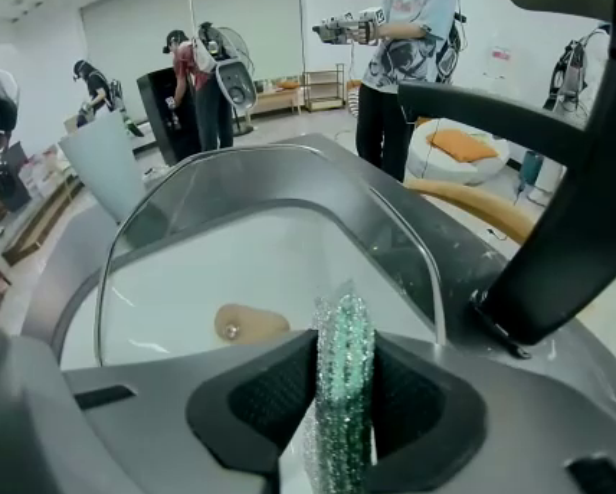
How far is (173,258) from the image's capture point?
0.214 metres

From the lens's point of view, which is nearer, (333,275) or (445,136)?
(333,275)

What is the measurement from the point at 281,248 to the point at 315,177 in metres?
0.107

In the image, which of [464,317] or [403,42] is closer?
[464,317]

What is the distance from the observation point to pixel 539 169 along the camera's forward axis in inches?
48.59

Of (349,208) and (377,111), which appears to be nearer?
(349,208)

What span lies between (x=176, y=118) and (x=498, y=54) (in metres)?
3.465

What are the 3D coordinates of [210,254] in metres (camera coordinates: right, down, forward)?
(-0.098, 0.008, 0.215)

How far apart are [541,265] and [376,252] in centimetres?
12.3

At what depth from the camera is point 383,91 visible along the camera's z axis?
0.889 meters

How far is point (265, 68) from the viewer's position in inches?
122.35

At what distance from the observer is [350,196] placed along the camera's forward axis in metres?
0.229

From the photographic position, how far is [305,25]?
8.737ft

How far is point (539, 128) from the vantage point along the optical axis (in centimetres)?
6.1

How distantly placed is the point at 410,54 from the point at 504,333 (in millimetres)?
1201

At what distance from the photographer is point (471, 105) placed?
85 millimetres

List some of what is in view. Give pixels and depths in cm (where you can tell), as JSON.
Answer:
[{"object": "black faucet", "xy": [605, 150]}, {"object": "lid", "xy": [274, 235], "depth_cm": 22.2}]

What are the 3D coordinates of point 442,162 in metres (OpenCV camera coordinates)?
(1.036, -0.658, 1.395)
